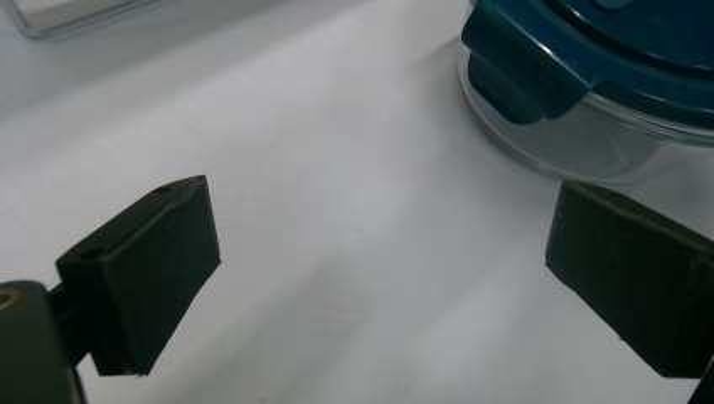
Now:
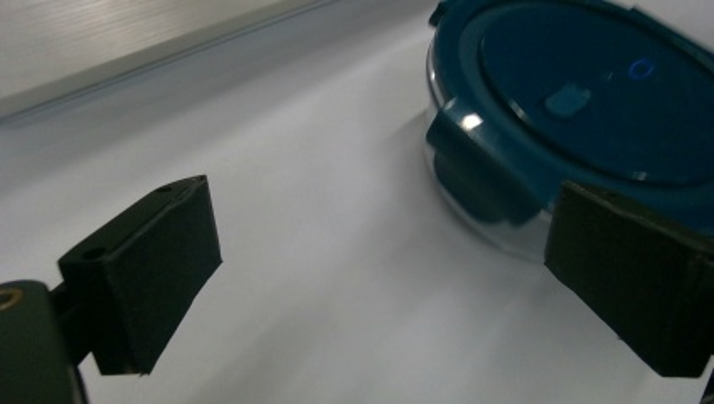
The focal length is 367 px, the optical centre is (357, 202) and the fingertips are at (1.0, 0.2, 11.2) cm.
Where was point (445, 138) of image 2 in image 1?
[482, 28]
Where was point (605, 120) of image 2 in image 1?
[658, 16]
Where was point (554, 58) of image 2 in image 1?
out of view
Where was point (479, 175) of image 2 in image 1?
[517, 69]
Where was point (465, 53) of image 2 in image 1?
out of view
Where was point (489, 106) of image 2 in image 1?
[534, 1]
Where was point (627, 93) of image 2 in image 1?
out of view
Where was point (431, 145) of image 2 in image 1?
[466, 46]
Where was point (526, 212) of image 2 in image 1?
[567, 101]
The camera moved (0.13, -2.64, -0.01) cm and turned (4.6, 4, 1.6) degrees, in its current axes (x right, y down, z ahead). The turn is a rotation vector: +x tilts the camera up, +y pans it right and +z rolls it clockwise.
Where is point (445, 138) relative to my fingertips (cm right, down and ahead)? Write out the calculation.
Match in image 1: (482, 28)
Lens distortion: small
Corrected for the turn = (482, 28) rotated by (-4.6, -4, -1.6) degrees = (446, 63)
Shift in y = 63 - 138 = -75 px
Pixels from centre = 63 - 202 = -139 px
Depth = (focal length · move down - pixels from centre · move ahead) / shift = (367 · (-2.64) - (-139) · (-0.01)) / (-75) = (-968.88 - 1.39) / (-75) = -970.27 / (-75) = 12.9 cm
Right of the camera = (x - centre x) · depth / focal length = (445 - 357) · 12.9 / 367 = 3.1 cm
Down from the camera = (y - centre y) · depth / focal length = (138 - 202) · 12.9 / 367 = -2.2 cm
Offset = (right, down, depth) - fingertips = (3.1, -2.2, 12.9) - (1.0, 0.2, 11.2) = (2.1, -2.4, 1.7) cm
Between the fingers? no
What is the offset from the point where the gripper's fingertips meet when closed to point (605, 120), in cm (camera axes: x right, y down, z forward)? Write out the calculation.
Match in image 1: (658, 16)
Lens distortion: small
Corrected for the turn = (658, 16) rotated by (-4.6, -4, -1.6) degrees = (603, 53)
Shift in y = 53 - 120 = -67 px
Pixels from centre = 53 - 202 = -149 px
Depth = (focal length · move down - pixels from centre · move ahead) / shift = (367 · (-2.64) - (-149) · (-0.01)) / (-67) = (-968.88 - 1.49) / (-67) = -970.37 / (-67) = 14.5 cm
Right of the camera = (x - centre x) · depth / focal length = (605 - 357) · 14.5 / 367 = 9.8 cm
Down from the camera = (y - centre y) · depth / focal length = (120 - 202) · 14.5 / 367 = -3.2 cm
Offset = (right, down, depth) - fingertips = (9.8, -3.2, 14.5) - (1.0, 0.2, 11.2) = (8.8, -3.4, 3.3) cm
Between the fingers? no
